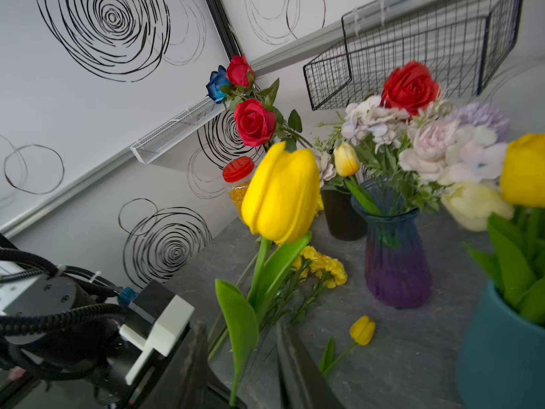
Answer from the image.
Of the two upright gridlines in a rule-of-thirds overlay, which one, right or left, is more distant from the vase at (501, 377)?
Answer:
left
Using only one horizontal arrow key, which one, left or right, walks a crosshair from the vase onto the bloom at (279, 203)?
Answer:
left
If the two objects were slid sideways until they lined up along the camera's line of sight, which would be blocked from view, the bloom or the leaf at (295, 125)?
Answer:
the leaf
